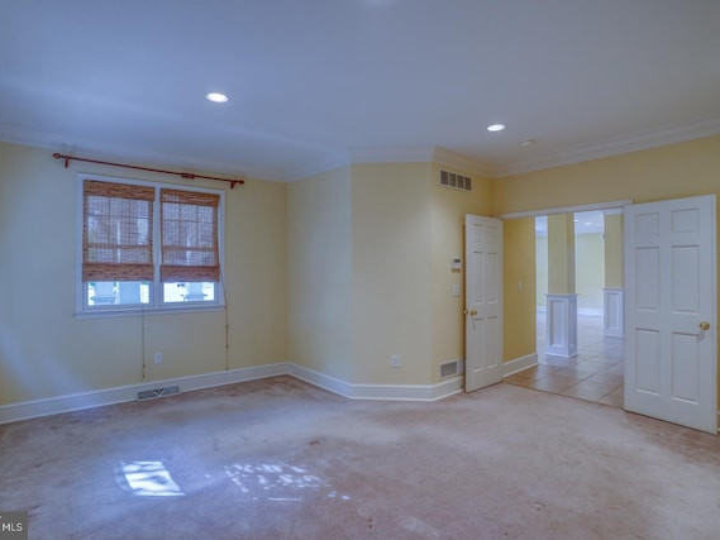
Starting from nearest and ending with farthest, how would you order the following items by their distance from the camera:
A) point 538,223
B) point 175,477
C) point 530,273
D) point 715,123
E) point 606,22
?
1. point 606,22
2. point 175,477
3. point 715,123
4. point 530,273
5. point 538,223

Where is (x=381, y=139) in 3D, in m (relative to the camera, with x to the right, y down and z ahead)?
(0.21, -1.31, 4.09)

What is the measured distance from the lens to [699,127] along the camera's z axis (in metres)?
3.66

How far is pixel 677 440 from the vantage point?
11.1ft

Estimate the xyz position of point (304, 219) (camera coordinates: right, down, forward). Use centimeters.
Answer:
(-72, -65, 517)

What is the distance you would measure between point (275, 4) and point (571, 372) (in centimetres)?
553

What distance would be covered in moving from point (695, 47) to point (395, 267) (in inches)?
112

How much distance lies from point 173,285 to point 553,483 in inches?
164

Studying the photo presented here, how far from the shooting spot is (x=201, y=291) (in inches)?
192

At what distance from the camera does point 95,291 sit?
416 cm

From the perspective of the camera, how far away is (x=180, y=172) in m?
4.65

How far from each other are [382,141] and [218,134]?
1.62 metres

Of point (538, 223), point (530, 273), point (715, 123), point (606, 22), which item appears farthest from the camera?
point (538, 223)

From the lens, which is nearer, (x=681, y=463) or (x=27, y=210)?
(x=681, y=463)

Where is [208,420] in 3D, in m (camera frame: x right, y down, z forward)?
(-1.42, 1.41, 3.74)

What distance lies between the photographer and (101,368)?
414 centimetres

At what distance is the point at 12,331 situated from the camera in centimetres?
367

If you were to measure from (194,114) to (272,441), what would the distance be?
2.81 metres

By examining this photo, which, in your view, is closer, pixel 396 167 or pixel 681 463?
pixel 681 463

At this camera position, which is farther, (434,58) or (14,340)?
(14,340)

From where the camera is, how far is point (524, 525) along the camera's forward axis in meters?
2.25

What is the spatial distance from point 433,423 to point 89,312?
3.61 m

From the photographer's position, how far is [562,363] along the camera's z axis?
6071mm
